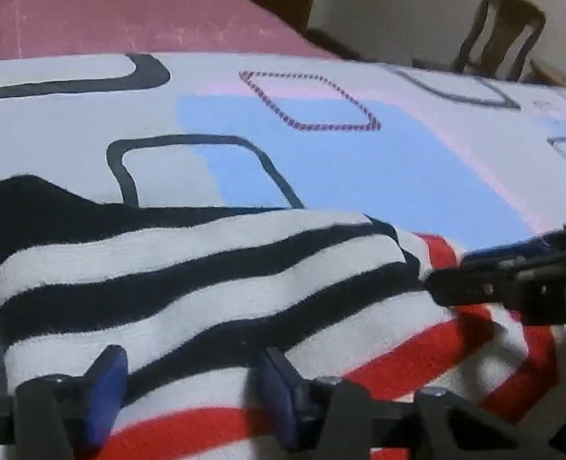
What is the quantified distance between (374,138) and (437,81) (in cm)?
30.5

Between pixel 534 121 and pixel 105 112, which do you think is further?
pixel 534 121

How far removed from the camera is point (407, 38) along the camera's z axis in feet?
8.162

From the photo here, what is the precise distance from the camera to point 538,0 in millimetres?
1839

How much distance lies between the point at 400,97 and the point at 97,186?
388 millimetres

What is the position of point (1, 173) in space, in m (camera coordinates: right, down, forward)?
(-0.168, -0.037, 0.258)

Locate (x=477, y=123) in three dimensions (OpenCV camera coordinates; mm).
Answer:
(242, -129, 554)

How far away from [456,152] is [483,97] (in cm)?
28.2

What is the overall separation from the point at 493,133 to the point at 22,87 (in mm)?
508

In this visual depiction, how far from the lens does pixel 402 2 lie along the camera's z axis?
244.1 centimetres

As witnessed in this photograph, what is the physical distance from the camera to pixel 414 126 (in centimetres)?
47.8

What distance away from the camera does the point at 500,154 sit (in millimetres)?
494

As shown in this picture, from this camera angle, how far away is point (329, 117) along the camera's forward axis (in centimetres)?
43.8

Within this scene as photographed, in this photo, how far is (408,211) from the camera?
338mm

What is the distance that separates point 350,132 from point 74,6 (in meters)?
1.502

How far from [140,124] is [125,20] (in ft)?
4.197

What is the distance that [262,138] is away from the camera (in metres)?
0.369

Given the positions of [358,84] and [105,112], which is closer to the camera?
[105,112]

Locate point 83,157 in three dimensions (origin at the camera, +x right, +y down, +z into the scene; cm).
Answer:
(-12.6, -4.8, 29.1)

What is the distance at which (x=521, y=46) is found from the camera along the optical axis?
1.994 m
